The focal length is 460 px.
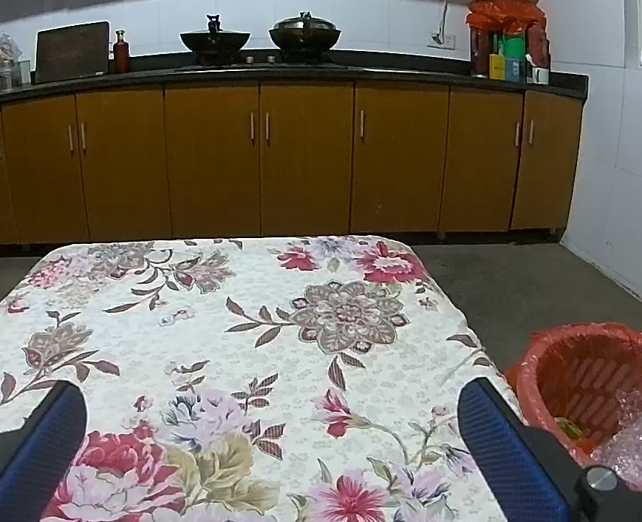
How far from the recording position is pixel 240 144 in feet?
5.750

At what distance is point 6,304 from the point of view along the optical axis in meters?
0.468

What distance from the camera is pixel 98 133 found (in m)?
1.640

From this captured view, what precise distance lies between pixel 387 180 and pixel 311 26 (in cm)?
73.0

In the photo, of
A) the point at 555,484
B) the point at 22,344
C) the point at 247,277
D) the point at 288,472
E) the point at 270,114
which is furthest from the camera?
the point at 270,114

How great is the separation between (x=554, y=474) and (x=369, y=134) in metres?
1.832

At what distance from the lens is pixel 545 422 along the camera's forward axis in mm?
320

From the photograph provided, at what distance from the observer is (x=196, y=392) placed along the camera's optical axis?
360mm

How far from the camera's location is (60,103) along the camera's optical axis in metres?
1.559

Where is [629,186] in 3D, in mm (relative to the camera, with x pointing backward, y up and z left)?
(-1635, 317, -1360)

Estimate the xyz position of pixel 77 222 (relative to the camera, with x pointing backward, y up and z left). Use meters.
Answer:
(-1.770, 0.168, 1.052)

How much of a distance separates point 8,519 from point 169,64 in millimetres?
2362

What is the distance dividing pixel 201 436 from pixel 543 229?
2197 millimetres

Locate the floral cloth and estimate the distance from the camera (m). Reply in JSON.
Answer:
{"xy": [203, 340], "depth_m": 0.435}

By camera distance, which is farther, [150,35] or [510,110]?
[150,35]

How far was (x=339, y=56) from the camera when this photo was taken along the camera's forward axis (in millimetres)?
2162

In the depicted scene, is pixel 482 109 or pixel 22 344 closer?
pixel 22 344

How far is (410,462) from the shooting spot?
0.298 metres

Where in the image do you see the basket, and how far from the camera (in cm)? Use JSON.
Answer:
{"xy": [565, 370], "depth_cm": 45.2}
